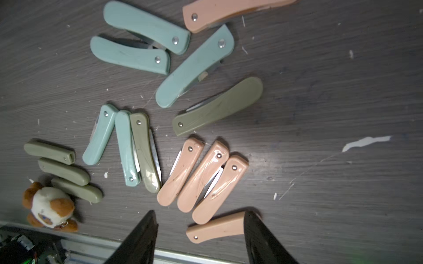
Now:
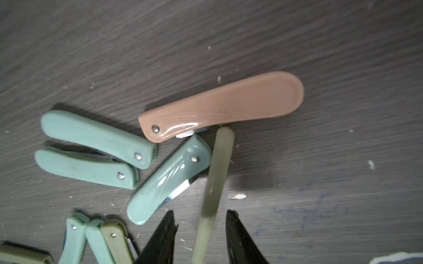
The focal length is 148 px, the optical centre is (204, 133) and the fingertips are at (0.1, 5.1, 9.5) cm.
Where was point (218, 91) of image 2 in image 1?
out of view
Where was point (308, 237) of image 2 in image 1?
[297, 125]
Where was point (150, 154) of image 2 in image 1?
[185, 40]
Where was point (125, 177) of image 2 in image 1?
[161, 62]
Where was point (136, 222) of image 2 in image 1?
[162, 106]
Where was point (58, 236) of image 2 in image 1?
[86, 132]
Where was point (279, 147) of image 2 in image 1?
[284, 39]
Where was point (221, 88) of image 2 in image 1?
out of view
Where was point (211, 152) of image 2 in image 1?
[234, 40]
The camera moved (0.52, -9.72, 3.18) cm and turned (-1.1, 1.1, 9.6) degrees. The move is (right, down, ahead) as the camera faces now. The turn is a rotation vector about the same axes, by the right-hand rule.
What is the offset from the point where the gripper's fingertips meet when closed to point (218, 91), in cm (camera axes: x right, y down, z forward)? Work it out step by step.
Match in image 1: out of view, so can't triangulate
Depth ≈ 8.6 cm
Right of the camera = (x − centre x) × depth ÷ focal length = (218 − 204) × 8.6 ÷ 148 = 0.8 cm
Down from the camera = (y − centre y) × depth ÷ focal length = (91 − 133) × 8.6 ÷ 148 = -2.4 cm
From the fingertips = (right, down, depth) − fingertips = (0.8, -2.4, 8.6) − (0.1, 5.1, 9.5) = (0.7, -7.5, -0.9) cm
Would closing now pinch that exact spot? no
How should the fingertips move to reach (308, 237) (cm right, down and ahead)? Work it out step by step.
Match in image 1: (297, 125)
Lens distortion: small
With the camera's turn undone = (297, 125) rotated by (1.1, -1.1, -9.6) degrees = (290, 107)
Parallax in y = 107 − 237 = -130 px
Pixels from centre = 107 − 133 = -26 px
Depth = (focal length × move down − pixels from centre × move ahead) ÷ parallax = (148 × (-9.72) − (-26) × 3.18) ÷ (-130) = (-1438.56 − (-82.68)) ÷ (-130) = -1355.88 ÷ (-130) = 10.4 cm
Right of the camera ≈ 7.3 cm
Down from the camera ≈ 6.9 cm
From the fingertips = (right, down, depth) − fingertips = (7.3, 6.9, 10.4) − (0.1, 5.1, 9.5) = (7.2, 1.8, 0.9) cm
Would closing now pinch that exact spot? no
